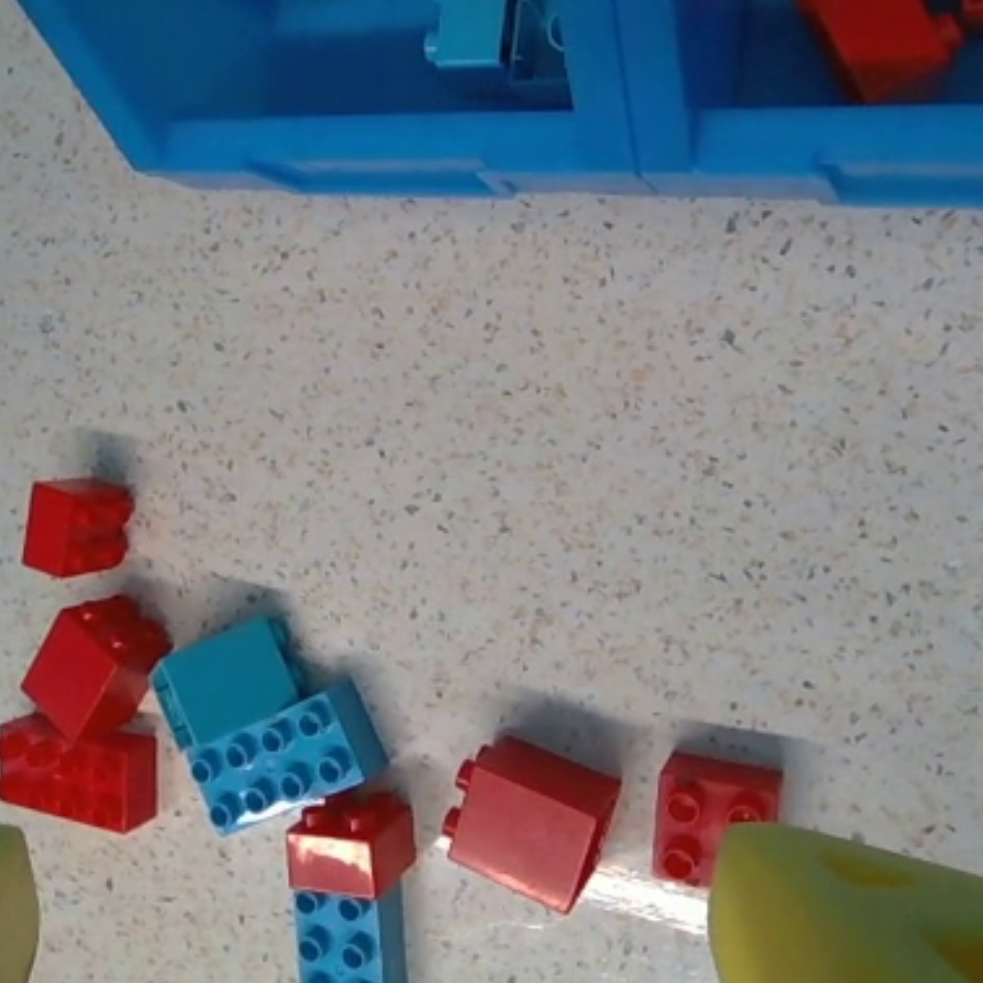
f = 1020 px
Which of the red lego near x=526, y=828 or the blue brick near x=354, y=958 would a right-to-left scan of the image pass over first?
the red lego
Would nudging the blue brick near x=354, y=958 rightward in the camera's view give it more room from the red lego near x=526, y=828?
no
